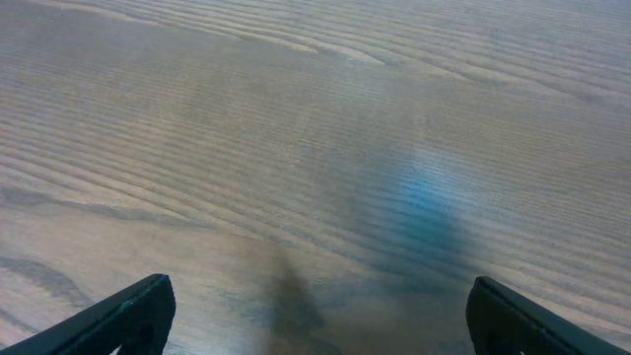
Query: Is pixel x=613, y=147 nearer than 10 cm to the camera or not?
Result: no
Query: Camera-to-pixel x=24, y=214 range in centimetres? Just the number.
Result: 20.6
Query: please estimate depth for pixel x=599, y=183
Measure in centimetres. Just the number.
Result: 21.9
